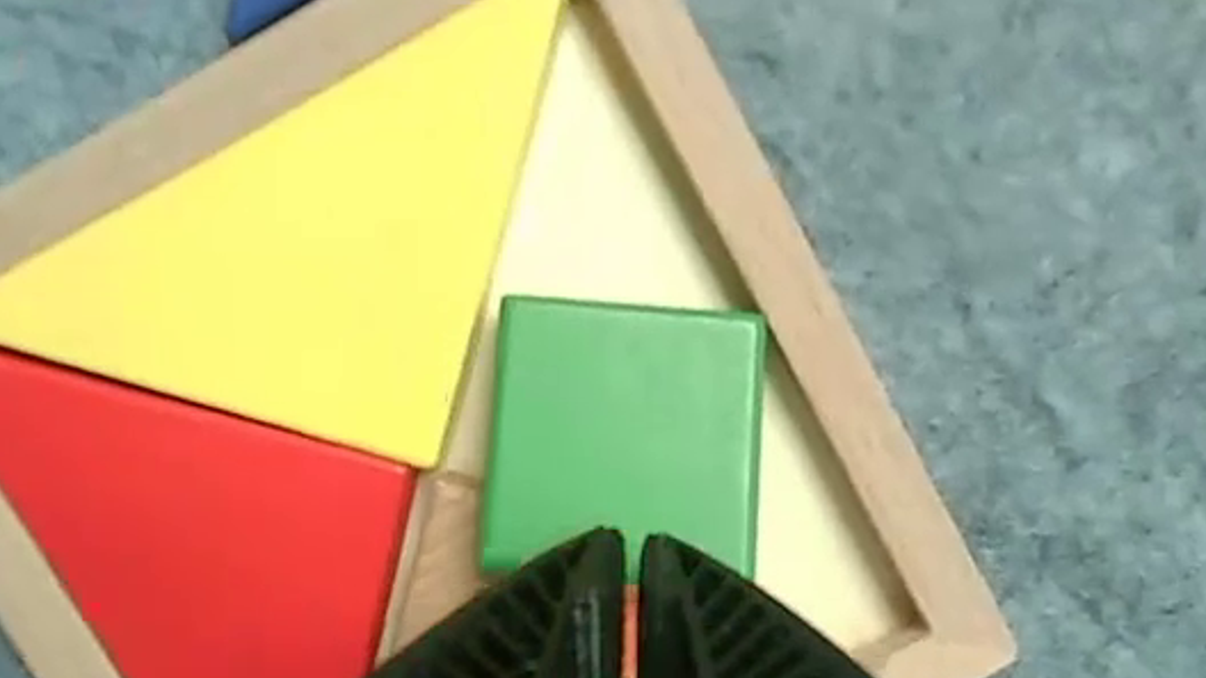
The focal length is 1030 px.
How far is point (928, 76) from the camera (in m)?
0.14
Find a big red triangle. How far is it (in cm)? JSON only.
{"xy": [222, 549], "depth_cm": 13.7}
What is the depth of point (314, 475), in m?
0.14
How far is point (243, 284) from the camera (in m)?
0.14
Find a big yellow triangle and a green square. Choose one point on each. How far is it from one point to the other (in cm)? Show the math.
Big yellow triangle: at (298, 284), depth ≈ 13.5 cm
Green square: at (629, 409), depth ≈ 13.4 cm
Offset across the image ≈ 4.6 cm
Depth offset = 13.5 - 13.4 = 0.1 cm
Total distance = √(offset across the image² + depth offset²) = √(4.6² + 0.1²) = 4.6 cm
